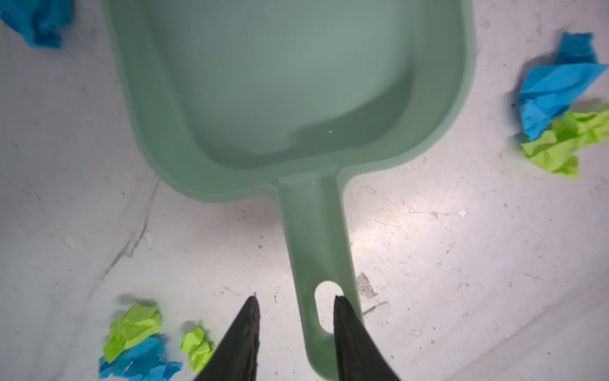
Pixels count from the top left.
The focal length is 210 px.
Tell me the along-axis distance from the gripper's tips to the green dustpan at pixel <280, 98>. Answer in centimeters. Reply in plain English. The approach-axis offset between the TCP and the green dustpan at pixel <280, 98> is 5.8 cm.
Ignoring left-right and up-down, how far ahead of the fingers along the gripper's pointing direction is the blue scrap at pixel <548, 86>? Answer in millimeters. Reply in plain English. For the fingertips to be even with the blue scrap at pixel <548, 86>, the arm must advance 45 mm.
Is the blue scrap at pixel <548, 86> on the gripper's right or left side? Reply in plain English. The blue scrap at pixel <548, 86> is positioned to the gripper's right.
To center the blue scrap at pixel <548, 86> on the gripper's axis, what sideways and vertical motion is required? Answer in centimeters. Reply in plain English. In the gripper's own frame, pointing the fingers straight at the blue scrap at pixel <548, 86> calls for a shift of 11.7 cm to the right and 8.3 cm up.
